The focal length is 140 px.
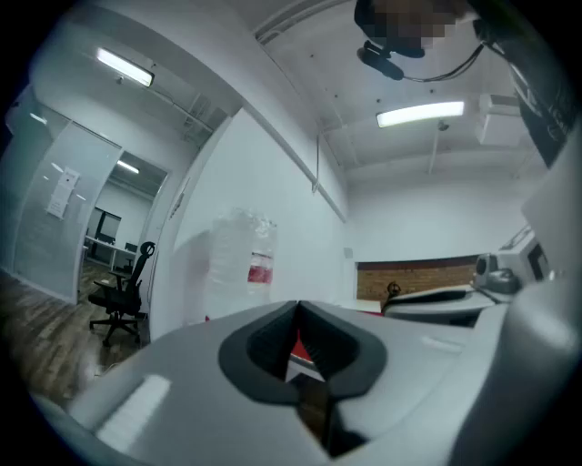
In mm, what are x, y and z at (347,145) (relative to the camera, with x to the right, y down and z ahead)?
(865, -1407, 1890)

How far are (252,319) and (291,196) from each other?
3.648ft

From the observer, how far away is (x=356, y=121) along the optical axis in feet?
4.908

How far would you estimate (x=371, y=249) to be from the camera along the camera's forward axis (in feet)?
6.968

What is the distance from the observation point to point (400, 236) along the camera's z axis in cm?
190.1

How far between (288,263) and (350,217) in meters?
1.889

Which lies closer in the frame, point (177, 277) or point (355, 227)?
point (177, 277)

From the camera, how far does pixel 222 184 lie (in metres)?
0.633

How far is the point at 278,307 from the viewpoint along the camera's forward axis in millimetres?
94

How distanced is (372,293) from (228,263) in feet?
8.028

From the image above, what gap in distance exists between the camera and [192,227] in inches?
19.97

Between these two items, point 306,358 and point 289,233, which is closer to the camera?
point 306,358

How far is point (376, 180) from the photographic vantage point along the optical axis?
2331 mm

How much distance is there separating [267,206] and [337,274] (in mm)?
1499

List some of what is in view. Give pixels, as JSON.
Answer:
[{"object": "clear bottle", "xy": [239, 253]}]

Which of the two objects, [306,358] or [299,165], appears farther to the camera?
[299,165]

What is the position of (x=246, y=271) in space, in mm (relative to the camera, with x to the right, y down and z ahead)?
(-151, 125, 420)

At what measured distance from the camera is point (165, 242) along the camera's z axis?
52.0 centimetres
